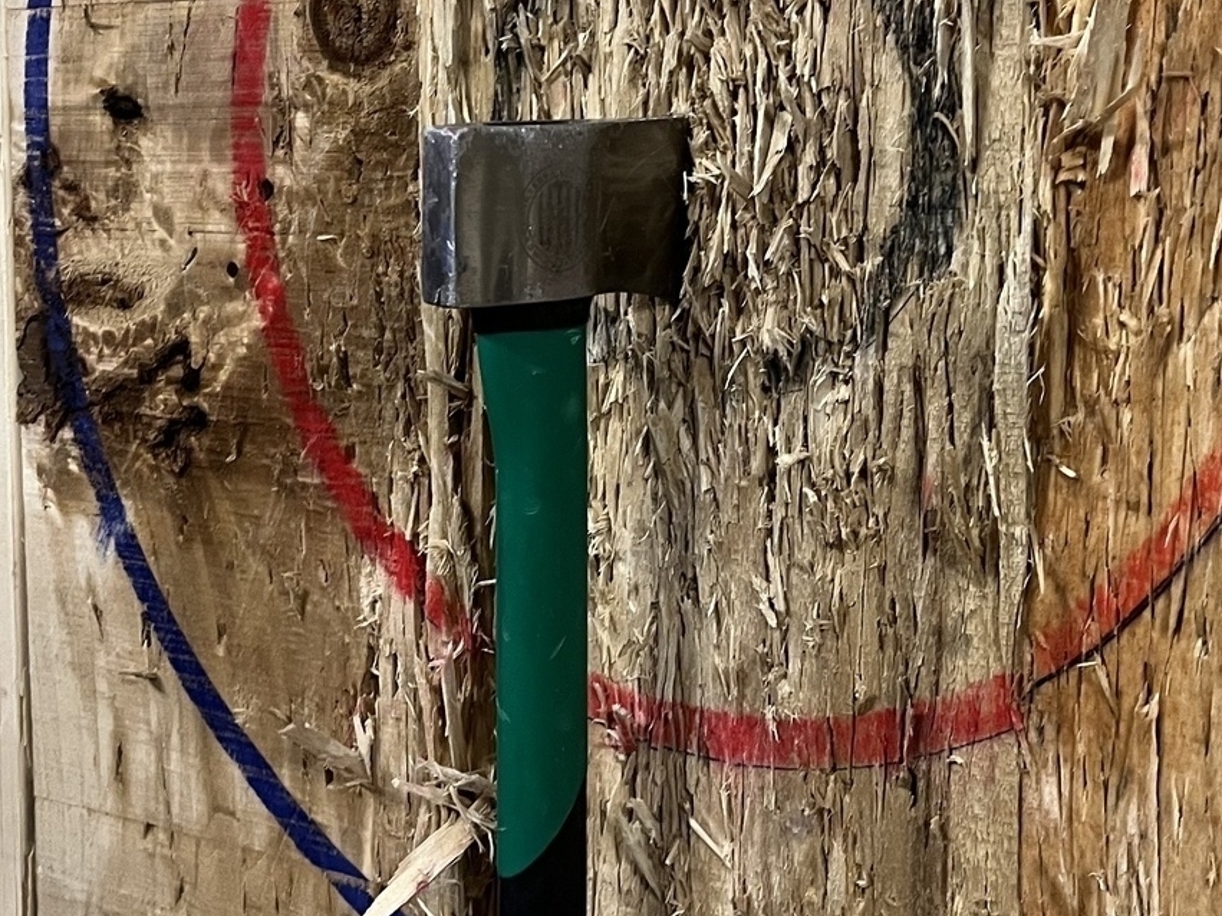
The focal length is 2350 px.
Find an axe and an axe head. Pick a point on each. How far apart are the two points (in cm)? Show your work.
Axe: at (539, 447), depth ≈ 83.9 cm
Axe head: at (552, 211), depth ≈ 83.2 cm
Offset across the image ≈ 8.4 cm
Depth offset = 83.9 - 83.2 = 0.7 cm
Distance = √(offset across the image² + depth offset²) = √(8.4² + 0.7²) = 8.4 cm
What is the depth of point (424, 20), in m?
0.94
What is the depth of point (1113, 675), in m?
0.84
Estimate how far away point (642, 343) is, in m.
0.91
